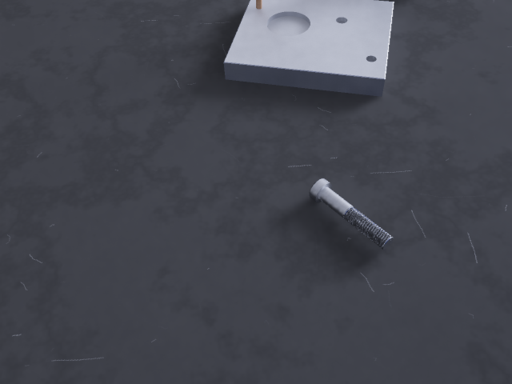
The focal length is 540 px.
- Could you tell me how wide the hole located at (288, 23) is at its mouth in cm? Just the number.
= 4
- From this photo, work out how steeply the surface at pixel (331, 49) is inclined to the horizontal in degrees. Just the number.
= 0
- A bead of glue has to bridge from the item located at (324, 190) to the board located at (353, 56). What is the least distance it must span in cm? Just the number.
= 10
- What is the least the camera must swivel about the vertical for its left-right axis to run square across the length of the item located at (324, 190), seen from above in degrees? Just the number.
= 38
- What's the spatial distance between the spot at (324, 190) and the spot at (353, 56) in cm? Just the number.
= 14
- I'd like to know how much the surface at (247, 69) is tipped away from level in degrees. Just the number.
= 89
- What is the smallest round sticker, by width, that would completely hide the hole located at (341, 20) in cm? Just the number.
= 1
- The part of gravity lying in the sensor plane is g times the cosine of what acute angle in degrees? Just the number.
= 50
